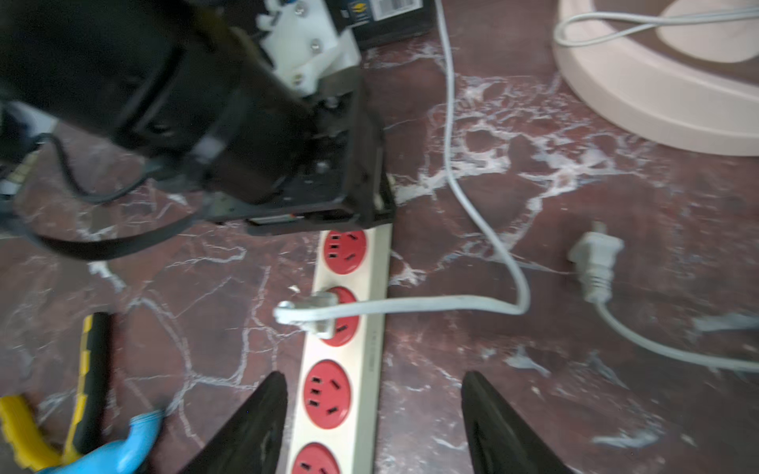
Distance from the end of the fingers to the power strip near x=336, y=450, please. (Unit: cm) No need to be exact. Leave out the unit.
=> 10
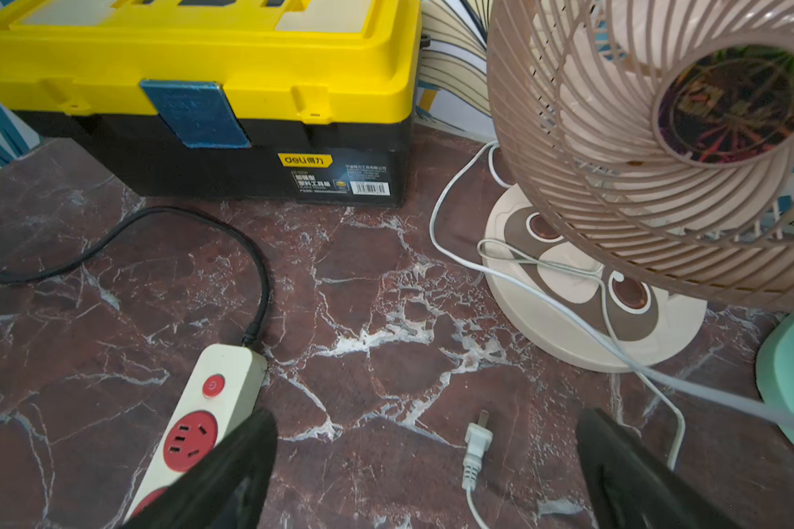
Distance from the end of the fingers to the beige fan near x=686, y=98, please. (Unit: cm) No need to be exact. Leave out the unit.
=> 15
